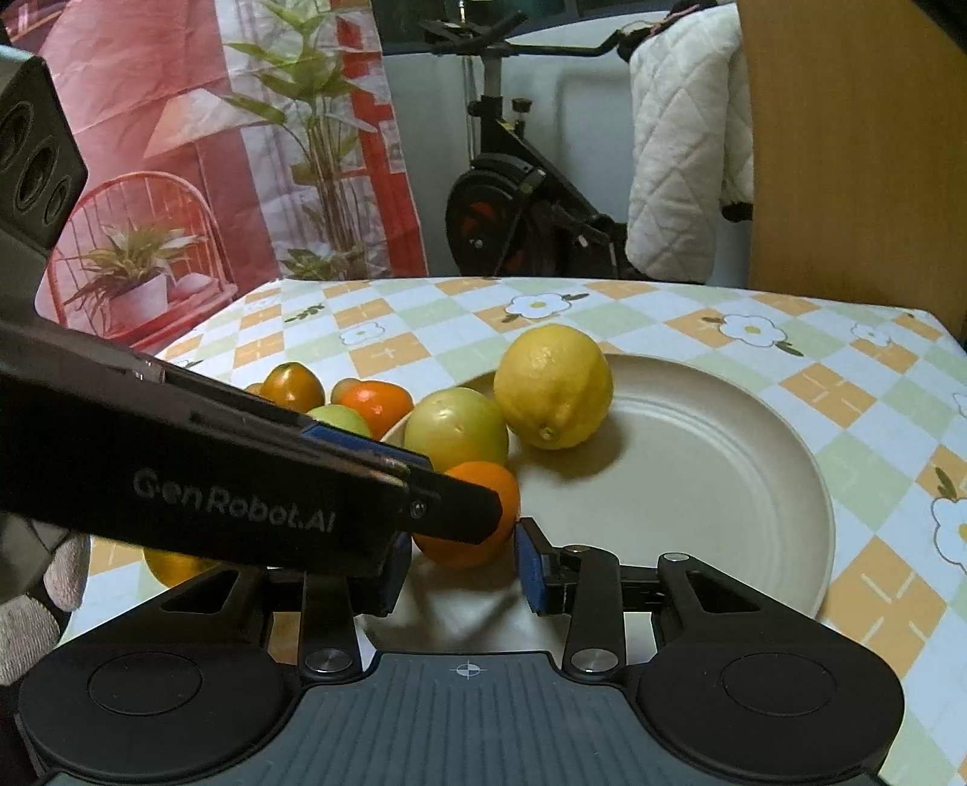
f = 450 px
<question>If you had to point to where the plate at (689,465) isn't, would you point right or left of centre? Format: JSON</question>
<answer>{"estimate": "left"}</answer>
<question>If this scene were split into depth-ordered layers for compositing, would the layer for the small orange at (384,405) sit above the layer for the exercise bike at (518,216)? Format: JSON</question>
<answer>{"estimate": "yes"}</answer>
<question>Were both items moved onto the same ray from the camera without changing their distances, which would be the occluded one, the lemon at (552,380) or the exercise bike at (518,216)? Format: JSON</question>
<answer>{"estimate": "the exercise bike"}</answer>
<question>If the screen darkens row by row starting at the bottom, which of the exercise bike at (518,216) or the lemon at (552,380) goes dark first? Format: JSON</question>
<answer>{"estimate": "the lemon"}</answer>
